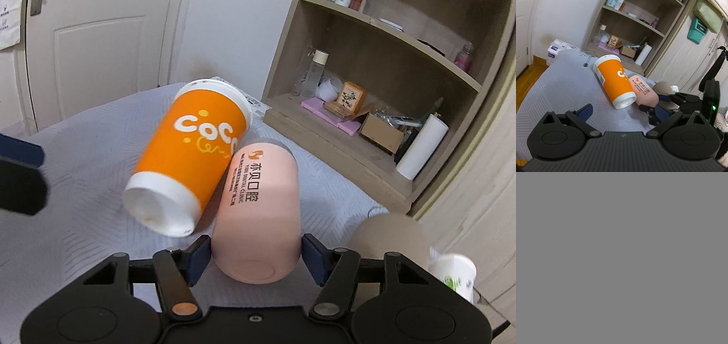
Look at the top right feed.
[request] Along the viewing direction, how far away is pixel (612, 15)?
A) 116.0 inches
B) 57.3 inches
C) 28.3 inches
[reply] C
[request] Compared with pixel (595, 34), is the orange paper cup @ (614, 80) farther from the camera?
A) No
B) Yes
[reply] A
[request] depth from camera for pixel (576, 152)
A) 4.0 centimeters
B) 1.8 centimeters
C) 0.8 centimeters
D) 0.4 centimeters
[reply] A
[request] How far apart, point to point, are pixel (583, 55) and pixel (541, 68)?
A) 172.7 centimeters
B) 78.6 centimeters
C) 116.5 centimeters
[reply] C
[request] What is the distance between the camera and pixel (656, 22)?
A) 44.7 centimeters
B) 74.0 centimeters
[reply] B
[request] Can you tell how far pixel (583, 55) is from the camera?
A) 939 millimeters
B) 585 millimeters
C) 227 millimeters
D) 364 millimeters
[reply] D
